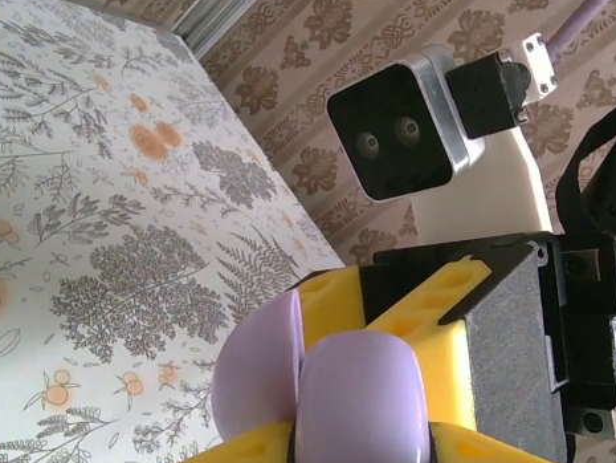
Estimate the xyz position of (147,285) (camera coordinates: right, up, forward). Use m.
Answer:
(-0.114, -0.039, 0.377)

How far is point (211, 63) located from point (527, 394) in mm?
739

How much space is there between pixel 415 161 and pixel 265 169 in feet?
1.65

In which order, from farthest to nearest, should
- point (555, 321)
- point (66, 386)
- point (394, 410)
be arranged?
1. point (66, 386)
2. point (555, 321)
3. point (394, 410)

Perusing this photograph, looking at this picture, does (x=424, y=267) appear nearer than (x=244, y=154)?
Yes

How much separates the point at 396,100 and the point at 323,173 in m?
0.57

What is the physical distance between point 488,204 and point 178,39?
2.012 feet

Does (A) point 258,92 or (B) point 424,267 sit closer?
(B) point 424,267

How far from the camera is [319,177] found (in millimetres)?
735

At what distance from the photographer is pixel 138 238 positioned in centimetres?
40.1

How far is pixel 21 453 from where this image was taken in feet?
0.81

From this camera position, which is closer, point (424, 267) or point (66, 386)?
point (424, 267)

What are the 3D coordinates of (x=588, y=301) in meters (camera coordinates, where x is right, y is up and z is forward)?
(0.081, -0.020, 0.140)

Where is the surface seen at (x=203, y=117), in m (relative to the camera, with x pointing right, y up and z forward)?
(-0.118, 0.129, 0.608)

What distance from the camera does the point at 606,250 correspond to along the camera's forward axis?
138 mm

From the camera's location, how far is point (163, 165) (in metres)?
0.49

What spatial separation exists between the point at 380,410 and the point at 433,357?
3.5 centimetres

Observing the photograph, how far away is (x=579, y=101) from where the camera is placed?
59.7 centimetres

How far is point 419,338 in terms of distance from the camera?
10.3cm

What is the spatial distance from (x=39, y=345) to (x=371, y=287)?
20.8 centimetres

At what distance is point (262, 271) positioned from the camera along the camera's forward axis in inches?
19.95

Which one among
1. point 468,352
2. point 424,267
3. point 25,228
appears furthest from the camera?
point 25,228

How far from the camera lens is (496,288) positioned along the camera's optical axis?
11.3cm
